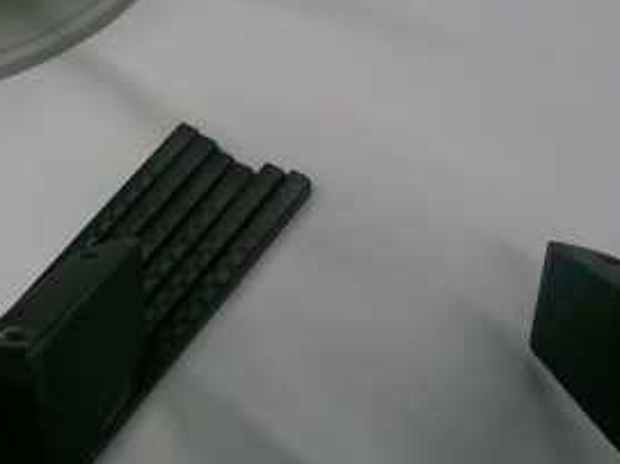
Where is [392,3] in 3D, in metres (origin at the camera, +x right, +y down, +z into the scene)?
(0.026, -0.072, 0.157)

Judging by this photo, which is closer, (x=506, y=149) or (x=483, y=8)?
(x=506, y=149)

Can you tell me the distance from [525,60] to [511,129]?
26mm

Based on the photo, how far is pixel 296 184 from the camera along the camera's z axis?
0.122m

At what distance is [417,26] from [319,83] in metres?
0.038

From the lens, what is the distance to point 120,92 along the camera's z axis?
0.142m

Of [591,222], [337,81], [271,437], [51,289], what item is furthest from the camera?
[337,81]

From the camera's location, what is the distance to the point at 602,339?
7.5 centimetres

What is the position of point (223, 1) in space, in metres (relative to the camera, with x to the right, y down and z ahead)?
(-0.028, -0.075, 0.159)

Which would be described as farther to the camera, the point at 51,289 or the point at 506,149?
the point at 506,149

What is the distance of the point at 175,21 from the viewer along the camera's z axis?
0.508 ft

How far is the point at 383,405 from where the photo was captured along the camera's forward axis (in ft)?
0.340

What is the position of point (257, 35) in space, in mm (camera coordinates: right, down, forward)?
(-16, -61, 152)

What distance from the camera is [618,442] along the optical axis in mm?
73

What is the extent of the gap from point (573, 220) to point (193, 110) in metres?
0.103

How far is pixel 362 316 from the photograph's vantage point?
112 millimetres

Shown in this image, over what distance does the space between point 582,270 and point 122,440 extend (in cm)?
9.1

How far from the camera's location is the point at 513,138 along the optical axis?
0.134 m

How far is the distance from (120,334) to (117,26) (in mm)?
116

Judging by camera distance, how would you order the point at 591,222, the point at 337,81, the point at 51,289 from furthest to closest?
the point at 337,81, the point at 591,222, the point at 51,289

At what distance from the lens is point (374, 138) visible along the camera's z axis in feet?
0.439

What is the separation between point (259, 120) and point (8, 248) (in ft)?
0.237

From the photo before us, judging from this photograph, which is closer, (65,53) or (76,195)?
(76,195)
